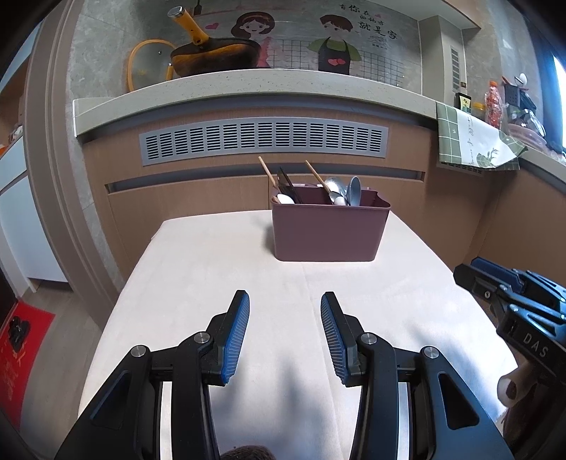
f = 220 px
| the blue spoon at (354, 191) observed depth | 293 mm |
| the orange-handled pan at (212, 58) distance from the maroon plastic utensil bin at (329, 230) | 576 mm |
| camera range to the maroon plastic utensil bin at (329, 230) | 325 mm |
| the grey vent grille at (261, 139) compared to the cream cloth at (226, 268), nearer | the cream cloth |
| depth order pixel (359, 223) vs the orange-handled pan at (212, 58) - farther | the orange-handled pan at (212, 58) |
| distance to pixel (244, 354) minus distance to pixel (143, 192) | -235 mm |
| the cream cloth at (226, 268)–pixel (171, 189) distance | 268 mm |
